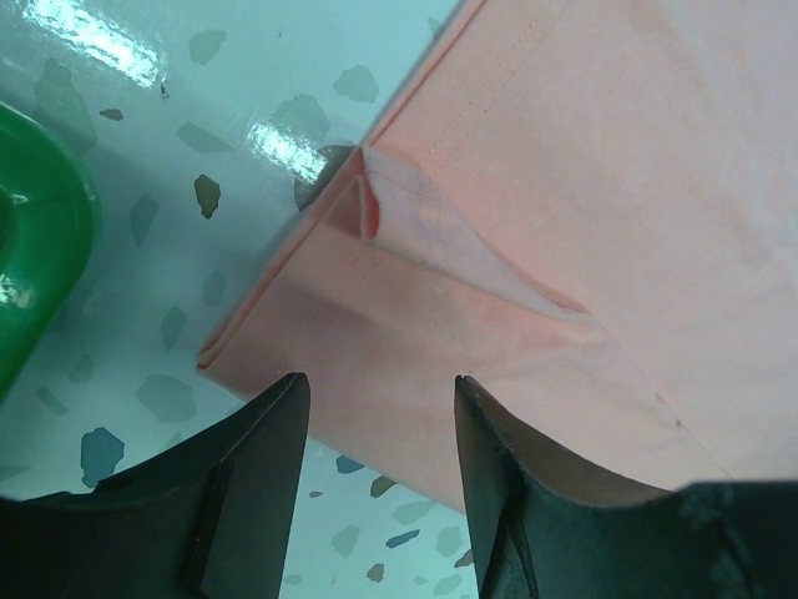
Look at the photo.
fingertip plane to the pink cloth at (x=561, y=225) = 7.6 cm
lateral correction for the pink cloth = right
